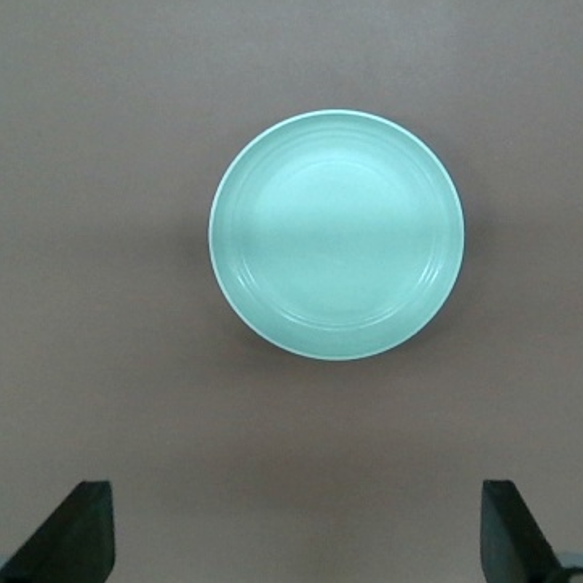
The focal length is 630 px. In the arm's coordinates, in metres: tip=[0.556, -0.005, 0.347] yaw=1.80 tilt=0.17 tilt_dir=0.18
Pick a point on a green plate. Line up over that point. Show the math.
Green plate: pixel (335, 227)
Going straight down, the gripper lands at: (328, 223)
Gap right in the image ≈ 0.006 m
Gap up in the image ≈ -0.004 m
Image right, in the arm's axes = (cos(yaw), sin(yaw)) = (cos(1.80), sin(1.80)) = (-0.227, 0.974)
Image up, in the arm's axes = (-sin(yaw), cos(yaw)) = (-0.974, -0.227)
Move = gap right · image right + gap up · image up = 0.006 · (-0.227, 0.974) + (-0.004) · (-0.974, -0.227) = (0.003, 0.007) m
Goal = tip + move = (0.556, -0.005) + (0.003, 0.007) = (0.559, 0.002) m
Distance to move = √(0.003² + 0.007²) = 0.008 m
Lined up before the move (within 0.02 m)? 0.008 < 0.02, so yes
